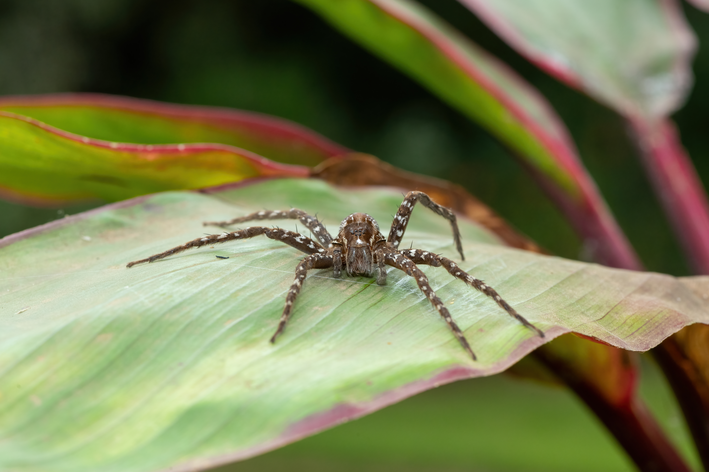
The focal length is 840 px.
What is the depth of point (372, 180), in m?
0.131
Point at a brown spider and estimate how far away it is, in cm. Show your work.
Position in the image: (357, 254)
Opposite edges: (130, 262), (541, 330)
Span in the image = √((541 − 130)² + (330 − 262)²) = 417 px
True span ≈ 5.5 cm
Depth = focal length × true span ÷ span in the image = 840 × 5.5 ÷ 417 = 11.1 cm
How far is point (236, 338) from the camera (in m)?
0.084
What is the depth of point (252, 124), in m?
0.134
